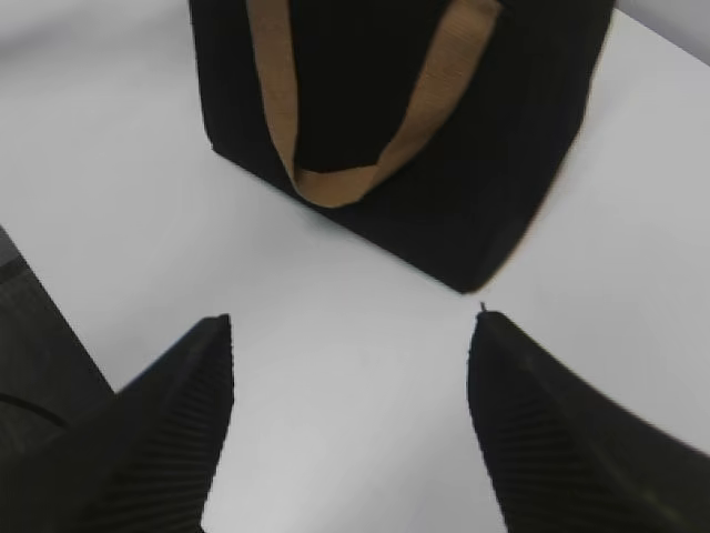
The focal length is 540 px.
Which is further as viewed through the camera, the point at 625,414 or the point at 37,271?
the point at 37,271

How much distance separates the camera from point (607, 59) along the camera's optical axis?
50.2 cm

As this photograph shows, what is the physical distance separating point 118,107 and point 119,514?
1.554 ft

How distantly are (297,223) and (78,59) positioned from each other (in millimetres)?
281

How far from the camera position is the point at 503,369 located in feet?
0.325

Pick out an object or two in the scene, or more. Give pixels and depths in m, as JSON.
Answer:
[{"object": "bag", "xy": [444, 200], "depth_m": 0.334}]

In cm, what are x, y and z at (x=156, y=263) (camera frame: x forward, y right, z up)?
(40.1, -14.7, -1.3)

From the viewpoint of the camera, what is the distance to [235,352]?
36.5cm

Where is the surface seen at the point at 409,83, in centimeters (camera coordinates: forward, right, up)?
(29.5, 2.8, 8.8)

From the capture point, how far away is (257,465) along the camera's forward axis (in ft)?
1.079

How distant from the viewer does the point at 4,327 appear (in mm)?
1227

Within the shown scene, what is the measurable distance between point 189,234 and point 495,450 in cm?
34.5

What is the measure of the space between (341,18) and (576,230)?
228 millimetres

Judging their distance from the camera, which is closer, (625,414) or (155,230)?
(625,414)

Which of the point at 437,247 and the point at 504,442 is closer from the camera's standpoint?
the point at 504,442

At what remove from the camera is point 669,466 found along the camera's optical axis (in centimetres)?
6.6

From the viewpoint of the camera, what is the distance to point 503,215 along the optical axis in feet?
1.064

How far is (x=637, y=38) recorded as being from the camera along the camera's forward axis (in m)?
0.517
